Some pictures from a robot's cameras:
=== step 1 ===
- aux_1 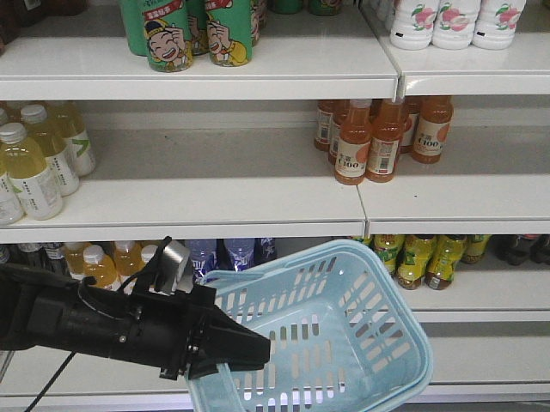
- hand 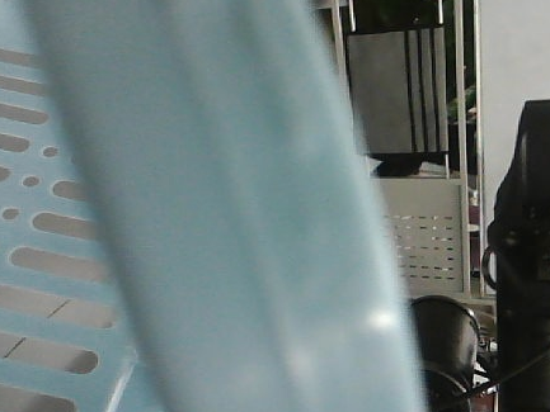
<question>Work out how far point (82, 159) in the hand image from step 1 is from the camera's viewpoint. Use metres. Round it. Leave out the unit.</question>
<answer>0.06</answer>
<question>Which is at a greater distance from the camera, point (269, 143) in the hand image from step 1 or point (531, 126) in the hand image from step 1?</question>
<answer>point (531, 126) in the hand image from step 1</answer>
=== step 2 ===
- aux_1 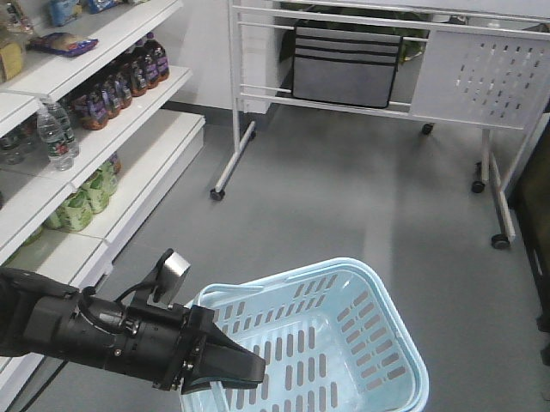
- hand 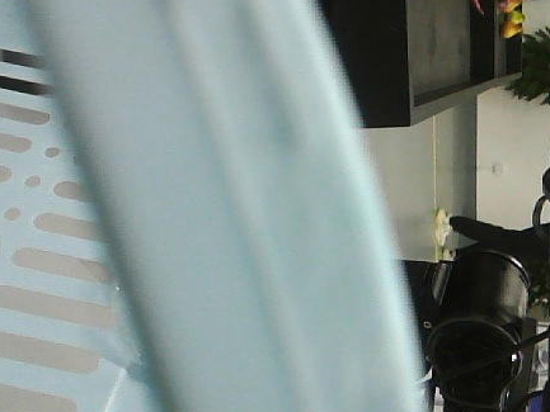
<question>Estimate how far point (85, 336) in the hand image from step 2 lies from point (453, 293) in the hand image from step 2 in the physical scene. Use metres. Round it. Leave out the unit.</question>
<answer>0.27</answer>
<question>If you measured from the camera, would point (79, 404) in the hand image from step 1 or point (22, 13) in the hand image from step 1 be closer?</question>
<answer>point (79, 404) in the hand image from step 1</answer>
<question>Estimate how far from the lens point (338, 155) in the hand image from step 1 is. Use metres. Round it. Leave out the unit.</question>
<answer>0.06</answer>
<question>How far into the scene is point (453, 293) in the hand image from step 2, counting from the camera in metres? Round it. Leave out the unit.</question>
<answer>0.42</answer>
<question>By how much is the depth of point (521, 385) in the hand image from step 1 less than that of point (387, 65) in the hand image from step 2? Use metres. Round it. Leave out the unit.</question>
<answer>0.48</answer>
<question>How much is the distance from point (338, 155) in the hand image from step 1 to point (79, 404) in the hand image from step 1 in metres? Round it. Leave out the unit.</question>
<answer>0.19</answer>
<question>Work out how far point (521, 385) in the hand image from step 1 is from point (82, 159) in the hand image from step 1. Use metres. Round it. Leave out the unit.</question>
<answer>0.39</answer>
